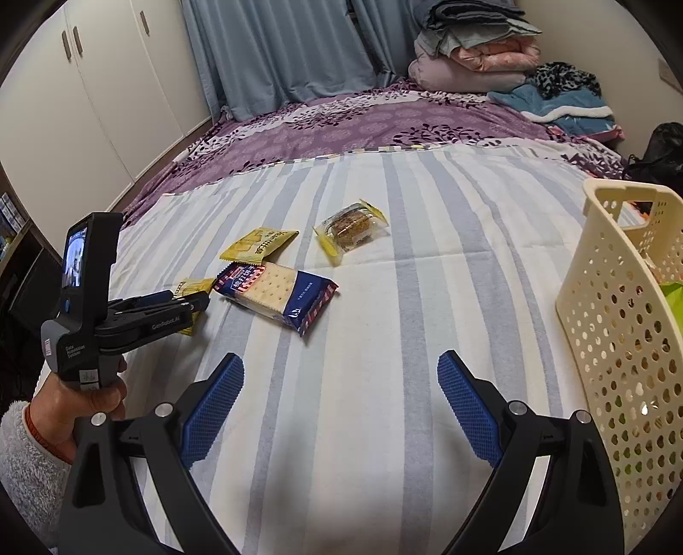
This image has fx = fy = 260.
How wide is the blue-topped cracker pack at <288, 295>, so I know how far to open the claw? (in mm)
Around 46 mm across.
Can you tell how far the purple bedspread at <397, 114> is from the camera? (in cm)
It's about 77.8 cm away.
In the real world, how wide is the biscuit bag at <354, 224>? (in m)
That'd be about 0.038 m.
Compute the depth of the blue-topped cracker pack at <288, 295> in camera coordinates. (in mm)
Somewhere near 208 mm.
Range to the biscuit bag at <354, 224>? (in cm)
Looks like 24.3 cm.
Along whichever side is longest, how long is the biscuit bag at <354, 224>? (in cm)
I'd put the biscuit bag at <354, 224> at 6.6 cm.
